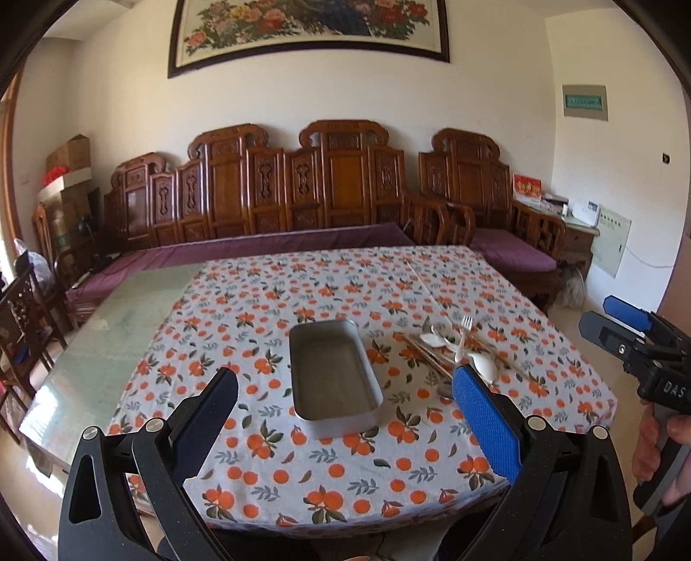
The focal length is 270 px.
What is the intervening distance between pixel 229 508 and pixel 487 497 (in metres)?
0.354

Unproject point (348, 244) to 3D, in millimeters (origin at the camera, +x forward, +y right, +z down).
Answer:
(1259, 17, -238)

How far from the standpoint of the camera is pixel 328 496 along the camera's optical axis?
26.0 centimetres

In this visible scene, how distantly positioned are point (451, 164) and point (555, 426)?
1564 mm

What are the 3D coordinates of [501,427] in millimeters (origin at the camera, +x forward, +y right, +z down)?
(68, 51, 44)

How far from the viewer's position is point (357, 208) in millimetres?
1482

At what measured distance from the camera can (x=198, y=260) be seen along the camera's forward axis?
1.152 meters

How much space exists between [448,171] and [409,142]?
301mm

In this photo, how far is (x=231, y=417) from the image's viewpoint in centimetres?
35.9

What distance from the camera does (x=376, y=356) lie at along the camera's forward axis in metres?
0.483

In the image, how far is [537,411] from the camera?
336 millimetres

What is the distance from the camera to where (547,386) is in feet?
1.235

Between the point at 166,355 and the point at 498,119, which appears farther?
the point at 498,119

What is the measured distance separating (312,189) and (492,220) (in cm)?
119.2

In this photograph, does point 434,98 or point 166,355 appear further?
point 434,98

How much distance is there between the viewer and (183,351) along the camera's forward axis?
0.481 meters

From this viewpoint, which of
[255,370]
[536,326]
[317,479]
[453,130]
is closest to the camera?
[317,479]

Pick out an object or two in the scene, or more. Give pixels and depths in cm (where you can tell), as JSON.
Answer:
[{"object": "table", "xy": [99, 345]}, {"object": "orange-print tablecloth", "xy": [346, 465], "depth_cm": 30.0}, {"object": "white fork", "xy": [466, 325], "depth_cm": 54.9}, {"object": "metal tray", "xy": [335, 373], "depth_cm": 44.6}]
